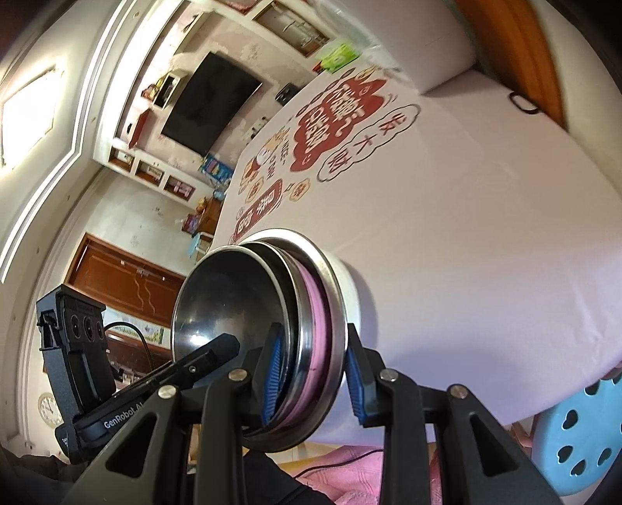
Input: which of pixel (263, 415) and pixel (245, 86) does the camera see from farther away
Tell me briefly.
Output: Pixel (245, 86) is further away.
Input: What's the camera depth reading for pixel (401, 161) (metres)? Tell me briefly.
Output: Depth: 0.27 metres.
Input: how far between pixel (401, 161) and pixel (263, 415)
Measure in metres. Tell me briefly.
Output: The distance is about 0.31 metres.
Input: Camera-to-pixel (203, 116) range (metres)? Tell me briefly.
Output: It's about 1.84 metres away.
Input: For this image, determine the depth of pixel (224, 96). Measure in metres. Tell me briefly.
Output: Approximately 1.69 metres.
